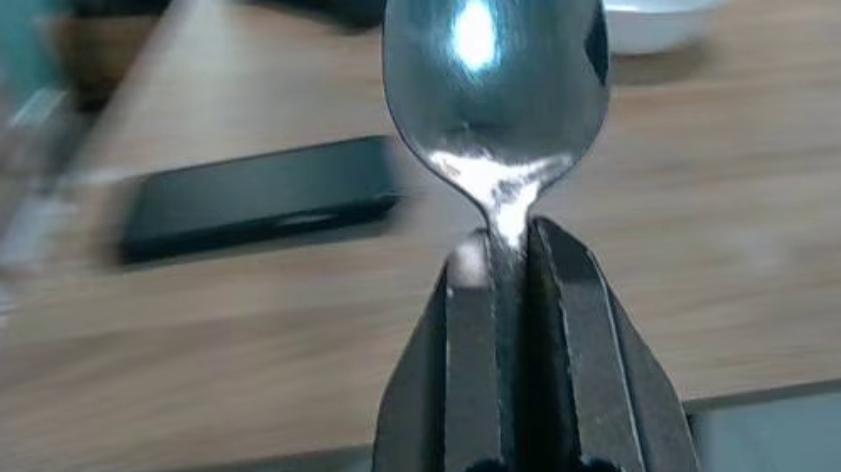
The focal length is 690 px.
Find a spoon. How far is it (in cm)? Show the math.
Position in the image: (492, 29)
Edge pixels: (386, 99), (607, 99)
Size in pixels = 607 − 386 = 221 px
Real size ≈ 4.0 cm
Depth = focal length × real size / size in pixels = 690 × 4.0 / 221 = 12.5 cm
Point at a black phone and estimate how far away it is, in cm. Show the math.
Position in the image: (348, 186)
Edge pixels: (124, 221), (392, 174)
Size in pixels = √((392 − 124)² + (221 − 174)²) = 272 px
Real size ≈ 13.3 cm
Depth = focal length × real size / size in pixels = 690 × 13.3 / 272 = 33.7 cm
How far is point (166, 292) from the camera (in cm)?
30.4
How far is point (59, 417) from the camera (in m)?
0.253
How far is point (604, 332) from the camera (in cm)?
7.6
